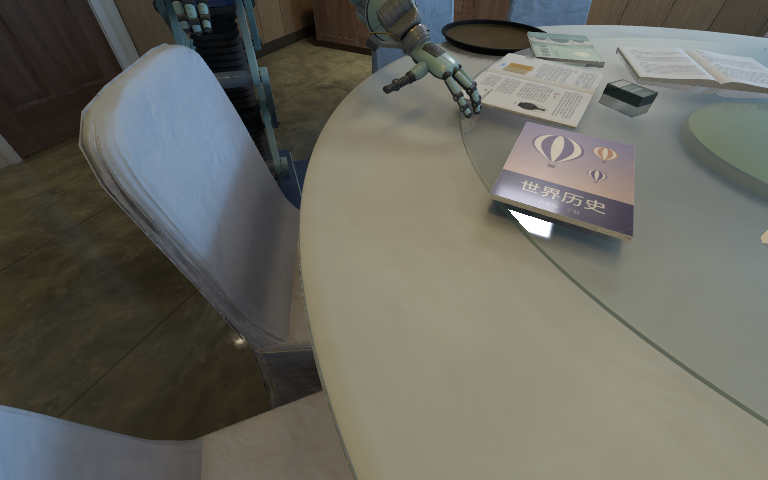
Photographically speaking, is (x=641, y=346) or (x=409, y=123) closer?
(x=641, y=346)

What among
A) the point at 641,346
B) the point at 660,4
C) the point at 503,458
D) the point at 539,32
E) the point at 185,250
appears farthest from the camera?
the point at 660,4

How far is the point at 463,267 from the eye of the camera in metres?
0.47

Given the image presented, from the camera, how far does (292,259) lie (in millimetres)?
839

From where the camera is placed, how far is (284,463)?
54.2 centimetres

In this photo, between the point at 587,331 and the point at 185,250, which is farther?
the point at 185,250

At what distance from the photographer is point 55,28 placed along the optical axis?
1934 mm

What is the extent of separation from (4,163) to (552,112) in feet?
9.20

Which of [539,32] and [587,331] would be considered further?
[539,32]

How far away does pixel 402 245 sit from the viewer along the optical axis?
49.3 centimetres

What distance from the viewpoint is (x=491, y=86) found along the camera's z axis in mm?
798

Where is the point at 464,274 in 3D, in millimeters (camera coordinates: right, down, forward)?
(109, 47, 457)

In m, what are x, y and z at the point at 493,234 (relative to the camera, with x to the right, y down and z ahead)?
(0.167, -0.008, 0.512)

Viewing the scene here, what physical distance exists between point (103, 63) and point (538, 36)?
261.5cm

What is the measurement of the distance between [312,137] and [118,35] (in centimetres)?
143.6

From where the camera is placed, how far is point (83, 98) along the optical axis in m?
2.15

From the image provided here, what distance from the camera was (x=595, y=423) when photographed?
1.078 ft

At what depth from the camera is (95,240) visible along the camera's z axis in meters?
1.53

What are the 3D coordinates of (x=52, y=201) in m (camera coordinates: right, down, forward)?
(-1.697, -0.197, 1.722)

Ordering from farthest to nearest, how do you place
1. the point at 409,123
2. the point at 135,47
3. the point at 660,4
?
the point at 660,4
the point at 135,47
the point at 409,123

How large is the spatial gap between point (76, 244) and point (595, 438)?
199.4 cm

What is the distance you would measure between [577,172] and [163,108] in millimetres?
648

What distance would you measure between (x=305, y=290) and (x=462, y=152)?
42.8 centimetres
